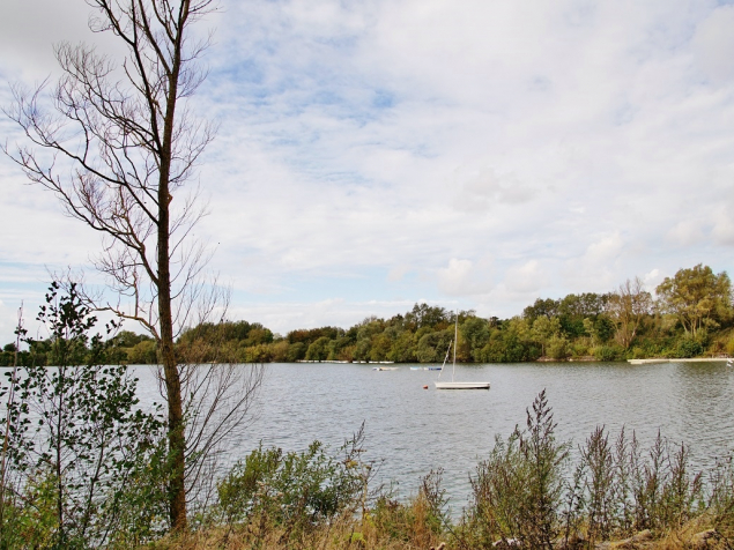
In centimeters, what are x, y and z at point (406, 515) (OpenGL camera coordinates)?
(57, -350, -774)

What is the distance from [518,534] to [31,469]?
490 cm

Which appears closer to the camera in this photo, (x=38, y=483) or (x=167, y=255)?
(x=38, y=483)

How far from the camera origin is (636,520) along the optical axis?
6.53 m

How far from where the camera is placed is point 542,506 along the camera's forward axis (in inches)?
161

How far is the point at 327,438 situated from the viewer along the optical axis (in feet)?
76.2

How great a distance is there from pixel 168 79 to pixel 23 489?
5.38 m

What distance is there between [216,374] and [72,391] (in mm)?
3038

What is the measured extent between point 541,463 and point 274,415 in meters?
28.8

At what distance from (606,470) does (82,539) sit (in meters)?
5.90

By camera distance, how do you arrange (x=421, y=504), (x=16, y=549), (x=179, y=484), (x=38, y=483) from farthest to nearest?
(x=421, y=504) > (x=179, y=484) > (x=38, y=483) > (x=16, y=549)

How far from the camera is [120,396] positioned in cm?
572

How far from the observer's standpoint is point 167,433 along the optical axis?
657 centimetres

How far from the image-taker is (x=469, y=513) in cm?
779

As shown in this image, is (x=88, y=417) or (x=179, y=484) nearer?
(x=88, y=417)

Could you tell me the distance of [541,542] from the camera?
4060 millimetres

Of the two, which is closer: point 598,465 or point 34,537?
point 34,537

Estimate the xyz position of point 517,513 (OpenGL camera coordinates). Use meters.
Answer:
(1.56, -2.47, -5.51)

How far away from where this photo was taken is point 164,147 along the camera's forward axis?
24.2 ft

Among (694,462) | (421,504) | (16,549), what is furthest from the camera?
(694,462)

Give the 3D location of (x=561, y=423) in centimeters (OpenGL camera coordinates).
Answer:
(917, -702, -2509)

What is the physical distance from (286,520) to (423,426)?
66.5 feet

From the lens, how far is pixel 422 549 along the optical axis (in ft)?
19.6
